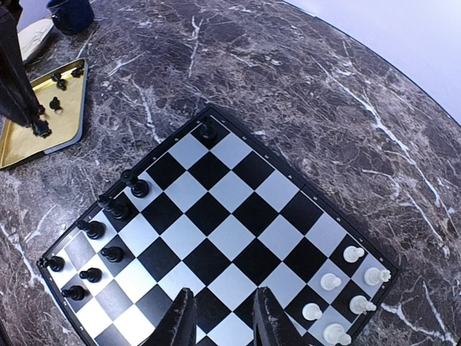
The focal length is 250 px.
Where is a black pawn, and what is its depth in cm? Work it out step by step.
Position in the image: (140, 187)
Endpoints: (121, 174), (147, 194)
Size in pixels = √((147 - 121)² + (194 - 174)²) = 33 px
Physical size ≈ 3.3 cm
Distance from the camera = focal length · physical size / size in pixels = 250 · 3.3 / 33 = 25.0 cm
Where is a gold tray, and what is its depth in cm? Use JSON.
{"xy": [19, 145], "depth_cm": 29.5}
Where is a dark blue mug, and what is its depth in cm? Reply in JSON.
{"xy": [73, 16], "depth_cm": 36.6}
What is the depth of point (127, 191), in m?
0.24
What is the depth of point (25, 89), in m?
0.13
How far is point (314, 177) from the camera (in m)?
0.26
